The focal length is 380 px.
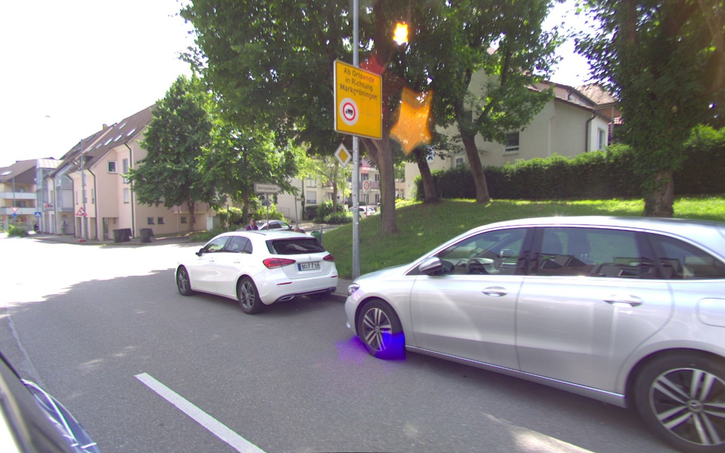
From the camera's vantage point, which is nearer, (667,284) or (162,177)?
(667,284)

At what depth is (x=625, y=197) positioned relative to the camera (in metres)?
14.7

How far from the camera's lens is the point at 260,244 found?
6.58 meters

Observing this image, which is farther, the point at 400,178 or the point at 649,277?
the point at 400,178

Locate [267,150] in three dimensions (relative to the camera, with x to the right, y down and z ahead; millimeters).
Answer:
(-7713, -6267, 32639)

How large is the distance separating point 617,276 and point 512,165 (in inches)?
841

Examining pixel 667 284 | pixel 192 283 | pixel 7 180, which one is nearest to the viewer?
pixel 667 284

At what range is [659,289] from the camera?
251 cm

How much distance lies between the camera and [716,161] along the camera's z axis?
12.8 metres

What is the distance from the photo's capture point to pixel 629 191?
14864 mm

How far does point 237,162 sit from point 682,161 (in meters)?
32.5

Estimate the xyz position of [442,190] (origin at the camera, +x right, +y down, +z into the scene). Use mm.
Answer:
(5109, -2022, 22406)

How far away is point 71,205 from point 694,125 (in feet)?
196

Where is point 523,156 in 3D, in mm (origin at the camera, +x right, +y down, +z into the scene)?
(9704, -3897, 22000)

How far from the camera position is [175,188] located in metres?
30.7

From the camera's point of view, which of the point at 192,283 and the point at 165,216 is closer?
the point at 192,283

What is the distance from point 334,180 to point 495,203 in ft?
74.5

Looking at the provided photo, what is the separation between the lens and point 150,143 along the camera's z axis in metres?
31.9

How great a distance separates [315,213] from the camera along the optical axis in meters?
42.7

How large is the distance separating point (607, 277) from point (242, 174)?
93.8ft

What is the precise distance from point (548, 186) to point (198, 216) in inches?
1299

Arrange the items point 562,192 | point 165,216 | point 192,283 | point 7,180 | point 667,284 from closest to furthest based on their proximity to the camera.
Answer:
point 667,284 < point 192,283 < point 562,192 < point 165,216 < point 7,180

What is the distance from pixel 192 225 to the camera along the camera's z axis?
115 feet
